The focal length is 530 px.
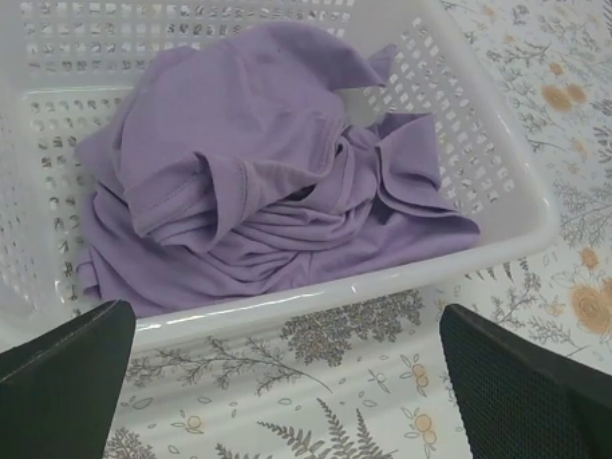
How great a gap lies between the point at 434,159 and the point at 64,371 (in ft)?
1.073

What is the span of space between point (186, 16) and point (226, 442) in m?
0.294

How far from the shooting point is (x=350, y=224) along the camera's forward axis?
348 millimetres

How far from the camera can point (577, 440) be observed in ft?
0.259

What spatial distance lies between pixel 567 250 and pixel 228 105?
349 mm

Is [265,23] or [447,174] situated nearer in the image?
[265,23]

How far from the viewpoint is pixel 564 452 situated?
8.2 cm

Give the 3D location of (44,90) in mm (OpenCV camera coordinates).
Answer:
(-191, -102, 379)

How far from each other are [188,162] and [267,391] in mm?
153

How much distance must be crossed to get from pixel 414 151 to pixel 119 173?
0.668ft

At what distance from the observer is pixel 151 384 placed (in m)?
0.306

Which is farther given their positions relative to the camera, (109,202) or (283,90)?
(283,90)

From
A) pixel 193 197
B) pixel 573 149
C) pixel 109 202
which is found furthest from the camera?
pixel 573 149

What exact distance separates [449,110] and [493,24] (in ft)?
0.994

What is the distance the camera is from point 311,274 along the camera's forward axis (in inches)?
13.73

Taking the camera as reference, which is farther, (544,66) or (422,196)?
(544,66)

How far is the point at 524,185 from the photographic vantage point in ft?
1.196

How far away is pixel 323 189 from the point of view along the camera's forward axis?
13.13 inches

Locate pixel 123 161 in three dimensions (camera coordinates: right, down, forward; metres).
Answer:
(-0.098, -0.037, 0.281)

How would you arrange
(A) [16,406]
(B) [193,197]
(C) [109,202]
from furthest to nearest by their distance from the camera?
(C) [109,202]
(B) [193,197]
(A) [16,406]

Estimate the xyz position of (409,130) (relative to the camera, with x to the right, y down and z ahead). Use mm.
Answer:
(71, -69, 371)

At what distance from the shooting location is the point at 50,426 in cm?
9.8

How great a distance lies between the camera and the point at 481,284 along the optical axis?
43.4 cm
